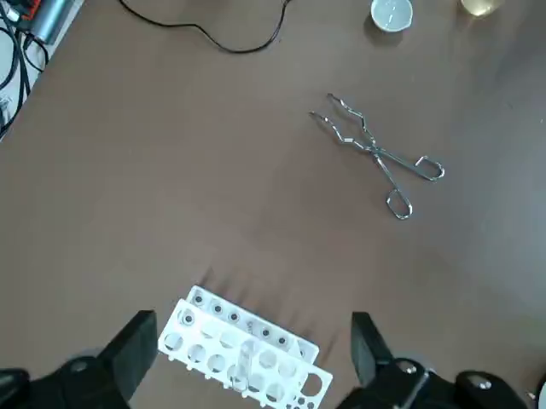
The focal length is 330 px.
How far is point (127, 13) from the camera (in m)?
0.516
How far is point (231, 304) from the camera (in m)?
0.509
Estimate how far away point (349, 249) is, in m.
0.525
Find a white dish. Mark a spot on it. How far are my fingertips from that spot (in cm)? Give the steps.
Where the fingertips would meet: at (256, 316), depth ~ 15.6 cm
White dish: at (391, 14), depth ~ 51.9 cm
Ahead = object depth - fingertip depth = 51.9 - 15.6 = 36.3 cm
Right of the fingertips ~ 19.3 cm
Down from the fingertips ~ -35.8 cm
Distance = sqrt(ahead**2 + right**2 + down**2) = sqrt(36.3**2 + 19.3**2 + (-35.8)**2) = 54.5 cm
